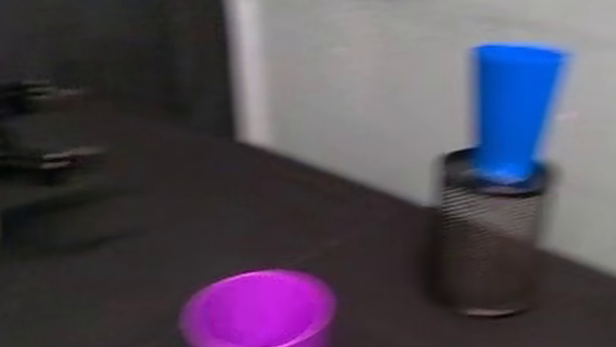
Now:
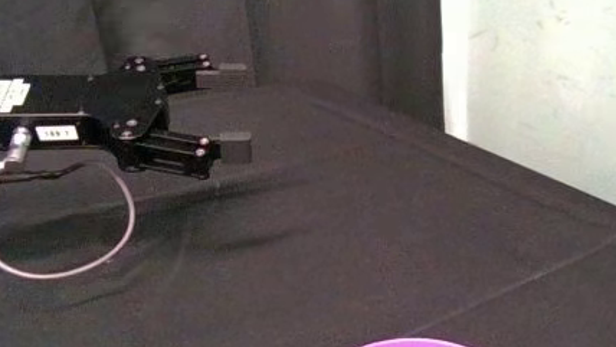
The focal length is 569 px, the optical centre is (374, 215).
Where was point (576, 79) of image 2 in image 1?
[355, 93]
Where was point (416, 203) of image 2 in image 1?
[235, 200]
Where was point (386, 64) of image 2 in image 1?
[186, 79]
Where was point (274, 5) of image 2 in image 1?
[70, 23]
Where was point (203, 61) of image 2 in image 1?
[38, 87]
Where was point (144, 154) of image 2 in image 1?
[2, 170]
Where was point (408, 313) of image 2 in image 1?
hidden
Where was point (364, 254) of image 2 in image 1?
[198, 242]
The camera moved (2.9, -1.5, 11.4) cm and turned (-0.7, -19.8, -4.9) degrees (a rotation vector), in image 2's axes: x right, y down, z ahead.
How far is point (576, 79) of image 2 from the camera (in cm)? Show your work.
Match in image 1: (355, 93)
Lens distortion: small
Corrected for the turn = (355, 93) rotated by (0.7, 19.8, 4.9) degrees = (569, 86)
Disparity in x = 569 − 576 = -7 px, too small to triangulate
Estimated depth ≈ 79.4 cm
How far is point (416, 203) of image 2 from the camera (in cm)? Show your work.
Match in image 1: (235, 200)
Lens distortion: small
Corrected for the turn = (235, 200) rotated by (0.7, 19.8, 4.9) degrees = (436, 190)
Disparity in x = 436 − 416 = 20 px
Pixels from centre = 436 − 374 = 62 px
Depth = (focal length × move right − pixels from centre × move ahead) / disparity = (569 × 2.9 − 62 × 11.4) / 20 = (1650.1 − 706.8) / 20 = 943.3 / 20 = 47.2 cm
